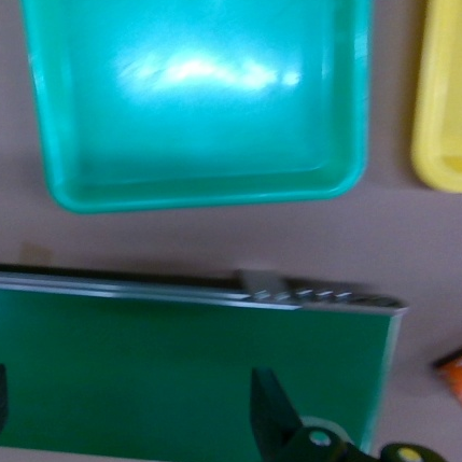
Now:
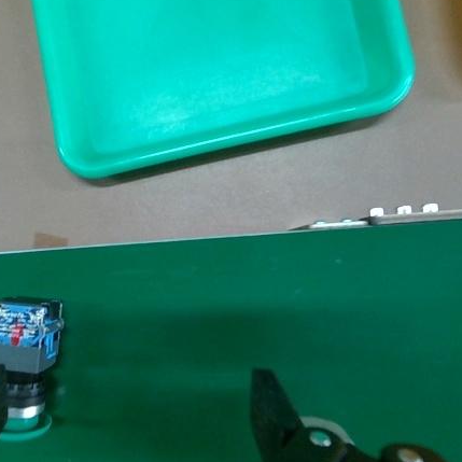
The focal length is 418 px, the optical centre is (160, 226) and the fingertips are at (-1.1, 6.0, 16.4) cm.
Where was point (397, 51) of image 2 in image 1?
[354, 150]
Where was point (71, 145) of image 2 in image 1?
[61, 181]
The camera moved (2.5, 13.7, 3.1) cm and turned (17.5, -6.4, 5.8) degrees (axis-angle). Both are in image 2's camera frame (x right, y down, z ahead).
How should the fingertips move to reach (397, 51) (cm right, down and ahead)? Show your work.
Same point in image 1: (354, 150)
Lens distortion: small
With the camera's turn undone = (354, 150) rotated by (-17.5, 6.4, -5.8) degrees = (408, 255)
Shift in y = 255 − 51 = 204 px
Pixels from centre = 255 − 226 = 29 px
Depth = (focal length × move down − pixels from centre × move ahead) / shift = (418 × 13.7 − 29 × 3.1) / 204 = (5726.6 − 89.9) / 204 = 5636.7 / 204 = 27.6 cm
Right of the camera ≈ 15.9 cm
Down from the camera ≈ -11.8 cm
From the fingertips = (right, down, depth) − fingertips = (15.9, -11.8, 27.6) − (-1.1, 6.0, 16.4) = (17.0, -17.8, 11.2) cm
Between the fingers? no
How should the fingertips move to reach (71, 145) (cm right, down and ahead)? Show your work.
Same point in image 1: (61, 181)
Lens distortion: small
With the camera's turn undone = (61, 181) rotated by (-17.5, 6.4, -5.8) degrees = (111, 317)
Shift in y = 317 − 145 = 172 px
Pixels from centre = 317 − 226 = 91 px
Depth = (focal length × move down − pixels from centre × move ahead) / shift = (418 × 13.7 − 91 × 3.1) / 172 = (5726.6 − 282.1) / 172 = 5444.5 / 172 = 31.7 cm
Right of the camera = (x − centre x) × depth / focal length = (71 − 160) × 31.7 / 418 = -6.7 cm
Down from the camera = (y − centre y) × depth / focal length = (145 − 226) × 31.7 / 418 = -6.1 cm
From the fingertips = (right, down, depth) − fingertips = (-6.7, -6.1, 31.7) − (-1.1, 6.0, 16.4) = (-5.6, -12.1, 15.3) cm
Between the fingers? no
